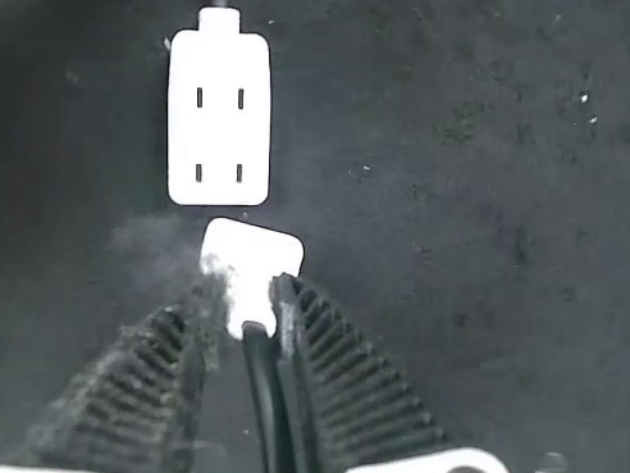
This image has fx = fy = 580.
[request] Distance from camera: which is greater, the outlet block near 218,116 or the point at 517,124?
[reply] the point at 517,124
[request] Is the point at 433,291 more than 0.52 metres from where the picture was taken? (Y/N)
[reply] N
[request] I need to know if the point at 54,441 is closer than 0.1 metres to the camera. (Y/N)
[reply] Y
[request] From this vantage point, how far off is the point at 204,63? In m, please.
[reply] 0.161 metres.
